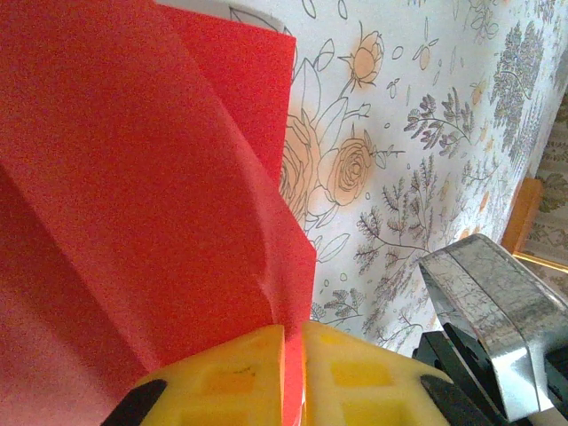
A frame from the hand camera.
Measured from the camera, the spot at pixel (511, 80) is 27cm away.
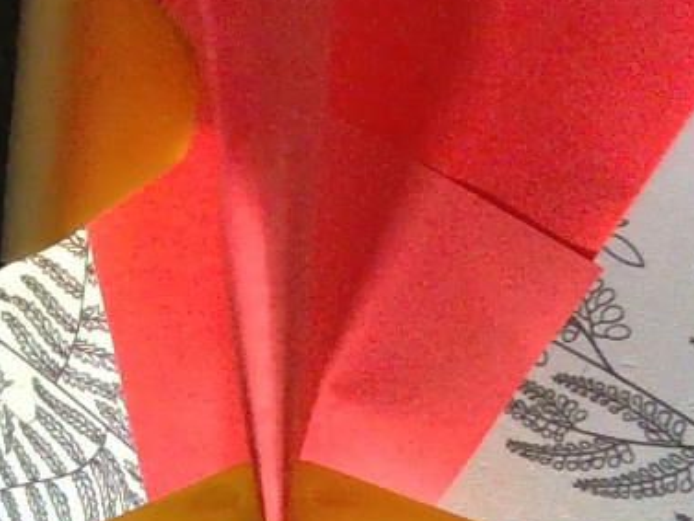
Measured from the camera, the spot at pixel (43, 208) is 6cm away.
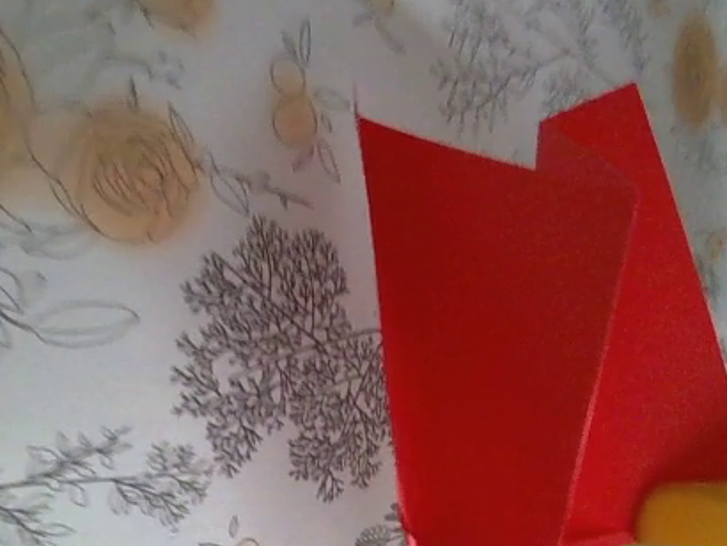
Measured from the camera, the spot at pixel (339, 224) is 17cm away.
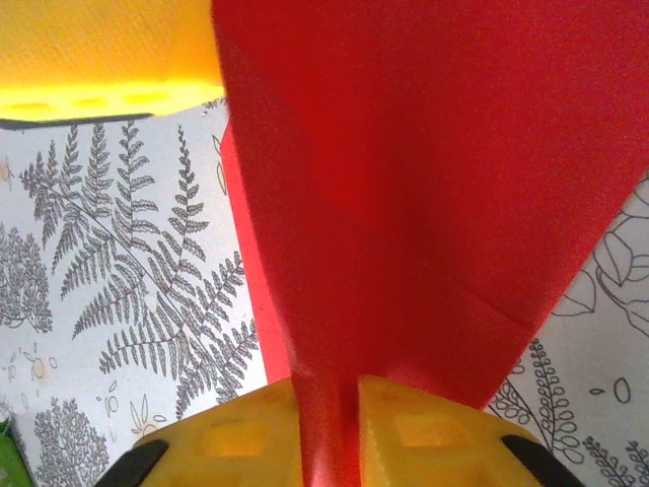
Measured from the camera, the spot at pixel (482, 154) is 8cm away.
